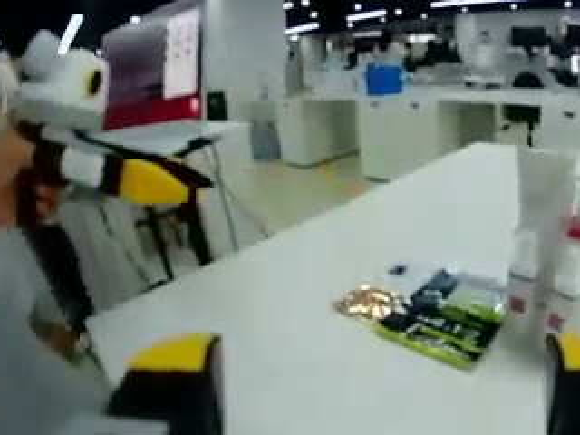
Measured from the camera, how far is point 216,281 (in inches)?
21.11

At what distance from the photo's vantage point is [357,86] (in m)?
3.284

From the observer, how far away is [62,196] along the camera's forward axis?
291 mm

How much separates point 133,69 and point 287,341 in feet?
1.963

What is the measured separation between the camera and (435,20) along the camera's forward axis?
4669 millimetres

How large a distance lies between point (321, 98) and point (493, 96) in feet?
5.053

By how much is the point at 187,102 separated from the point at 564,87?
348.8 centimetres

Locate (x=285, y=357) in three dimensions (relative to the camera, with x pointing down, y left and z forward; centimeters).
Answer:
(14.2, 1.0, 36.9)

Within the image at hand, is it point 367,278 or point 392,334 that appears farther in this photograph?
point 367,278

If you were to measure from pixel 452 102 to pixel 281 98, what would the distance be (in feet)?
5.959

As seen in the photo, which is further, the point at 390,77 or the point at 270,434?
the point at 390,77

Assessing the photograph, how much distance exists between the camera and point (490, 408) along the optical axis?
0.250 m

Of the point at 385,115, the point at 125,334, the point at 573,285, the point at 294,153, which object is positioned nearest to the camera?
the point at 573,285

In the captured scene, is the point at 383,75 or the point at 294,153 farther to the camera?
the point at 294,153

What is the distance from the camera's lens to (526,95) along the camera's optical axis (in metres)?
2.275

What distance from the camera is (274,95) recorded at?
4337 millimetres

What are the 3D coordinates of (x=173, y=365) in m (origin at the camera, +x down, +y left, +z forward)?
(0.040, 0.034, 0.096)

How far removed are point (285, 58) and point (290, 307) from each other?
4.519 m

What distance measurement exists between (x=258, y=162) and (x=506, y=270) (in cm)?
392.5

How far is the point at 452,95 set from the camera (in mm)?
2578

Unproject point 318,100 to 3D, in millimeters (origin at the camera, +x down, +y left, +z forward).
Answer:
(-1138, -252, 3592)

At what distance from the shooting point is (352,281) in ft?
1.581

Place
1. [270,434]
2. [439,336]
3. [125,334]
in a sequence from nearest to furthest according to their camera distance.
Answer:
[270,434] < [439,336] < [125,334]
